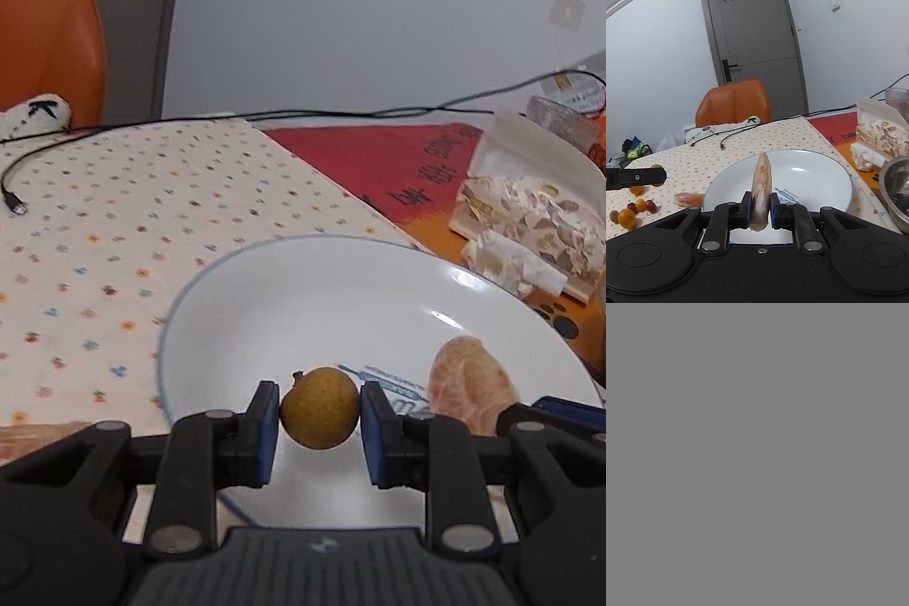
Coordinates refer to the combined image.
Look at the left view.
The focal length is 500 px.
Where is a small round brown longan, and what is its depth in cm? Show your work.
Position in the image: (319, 408)
Opposite edges: (320, 367), (320, 450)
Size in pixels = 450 − 367 = 83 px
Actual size ≈ 2.6 cm
Distance = focal length × actual size ÷ size in pixels = 500 × 2.6 ÷ 83 = 15.7 cm
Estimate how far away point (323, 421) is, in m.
0.145
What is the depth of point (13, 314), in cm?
23.3
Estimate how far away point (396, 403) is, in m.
0.237
